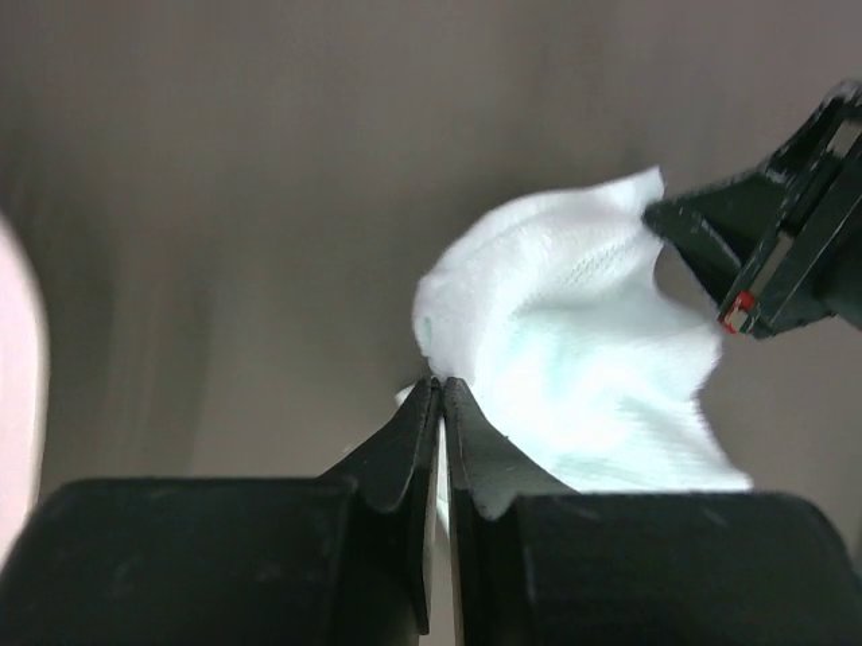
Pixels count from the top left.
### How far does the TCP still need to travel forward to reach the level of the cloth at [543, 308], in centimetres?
9.9 centimetres.

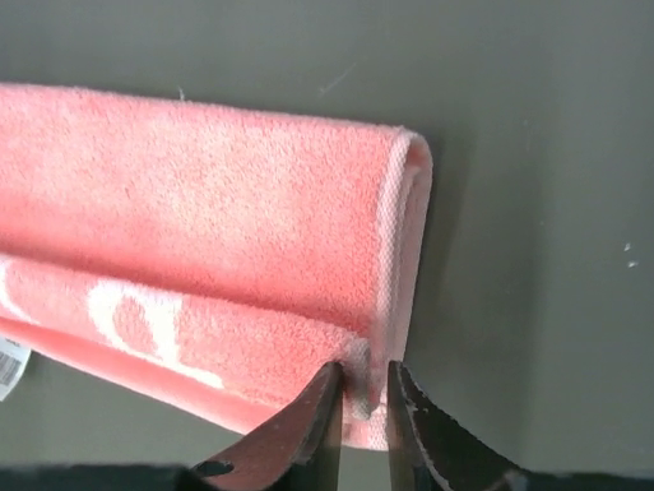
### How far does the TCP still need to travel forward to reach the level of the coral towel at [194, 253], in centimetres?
5.2 centimetres.

